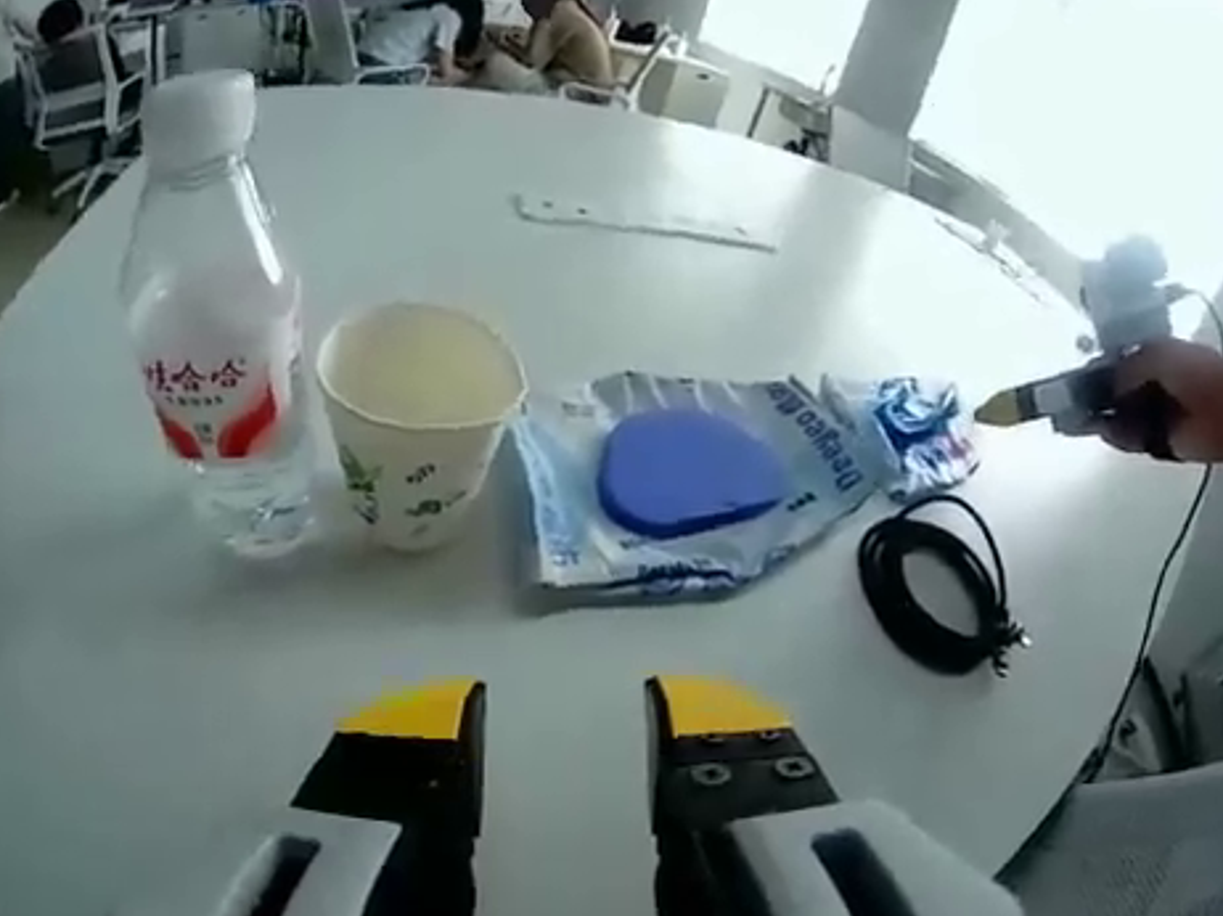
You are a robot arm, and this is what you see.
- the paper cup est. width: 6 centimetres
